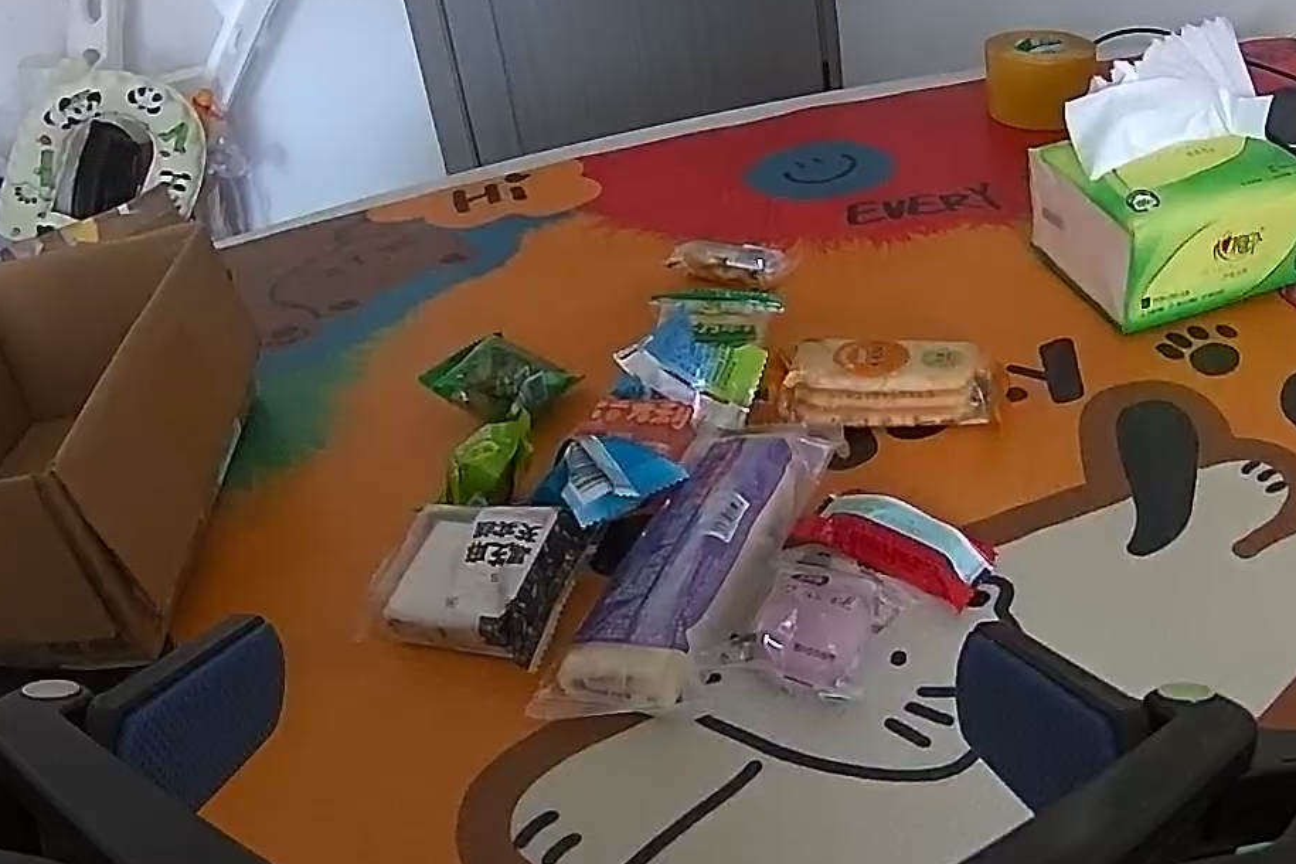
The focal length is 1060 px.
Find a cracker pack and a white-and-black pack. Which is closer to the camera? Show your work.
Cracker pack: at (890, 378), depth ~ 41.2 cm
White-and-black pack: at (475, 584), depth ~ 34.9 cm
Compare the depths: 34.9 < 41.2
Answer: white-and-black pack
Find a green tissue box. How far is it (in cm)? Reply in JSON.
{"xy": [1180, 234], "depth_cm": 41.8}
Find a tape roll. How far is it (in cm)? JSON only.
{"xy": [1038, 78], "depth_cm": 63.7}
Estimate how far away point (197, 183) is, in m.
1.75
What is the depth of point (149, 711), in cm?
9.7
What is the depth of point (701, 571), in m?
0.33
